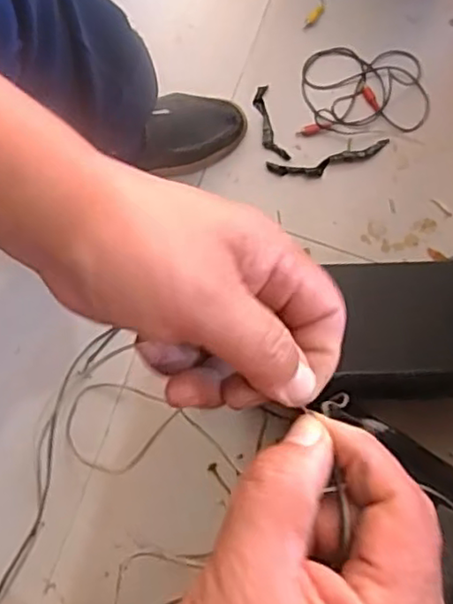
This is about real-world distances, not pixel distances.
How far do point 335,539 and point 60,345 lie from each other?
55.9 cm

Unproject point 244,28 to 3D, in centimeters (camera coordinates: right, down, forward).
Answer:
(2.5, -37.0, 79.3)

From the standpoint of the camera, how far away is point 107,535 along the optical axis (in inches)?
27.75

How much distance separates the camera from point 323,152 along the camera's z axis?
76.3 centimetres

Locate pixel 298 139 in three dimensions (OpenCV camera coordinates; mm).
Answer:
(91, -207, 767)

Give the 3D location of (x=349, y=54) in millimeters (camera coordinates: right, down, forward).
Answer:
(164, -328, 785)

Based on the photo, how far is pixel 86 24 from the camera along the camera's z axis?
1.414 feet

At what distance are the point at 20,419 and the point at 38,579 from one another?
158mm

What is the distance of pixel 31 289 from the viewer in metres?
0.734

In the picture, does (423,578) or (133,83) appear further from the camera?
(133,83)

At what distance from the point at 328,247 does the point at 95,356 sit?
303mm

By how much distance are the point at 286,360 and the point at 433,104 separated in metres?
0.656

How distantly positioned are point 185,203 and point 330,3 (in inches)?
27.39

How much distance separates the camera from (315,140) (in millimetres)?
766

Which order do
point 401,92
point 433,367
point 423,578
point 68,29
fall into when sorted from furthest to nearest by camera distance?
1. point 401,92
2. point 433,367
3. point 68,29
4. point 423,578

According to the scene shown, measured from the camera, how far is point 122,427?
2.389 feet

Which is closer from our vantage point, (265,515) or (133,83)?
(265,515)

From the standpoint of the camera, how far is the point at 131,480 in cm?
70.7

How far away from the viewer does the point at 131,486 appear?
2.324 ft

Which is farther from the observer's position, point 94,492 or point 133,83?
point 94,492

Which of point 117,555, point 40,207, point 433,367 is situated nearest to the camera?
point 40,207

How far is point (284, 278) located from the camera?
0.810 feet

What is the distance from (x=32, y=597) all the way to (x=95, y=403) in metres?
0.194
